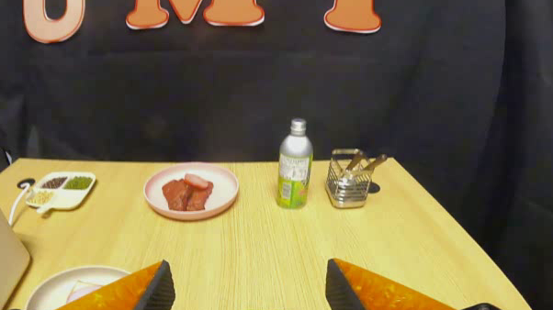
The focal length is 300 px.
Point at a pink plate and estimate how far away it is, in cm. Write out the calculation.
Location: (208, 171)
Opposite edges: (144, 191), (237, 191)
Apparent size = 237 - 144 = 93 px
Physical size ≈ 20.5 cm
Depth = focal length · physical size / apparent size = 300 · 20.5 / 93 = 66.1 cm
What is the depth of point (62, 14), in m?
0.700
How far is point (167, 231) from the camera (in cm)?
51.4
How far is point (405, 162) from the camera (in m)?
0.832
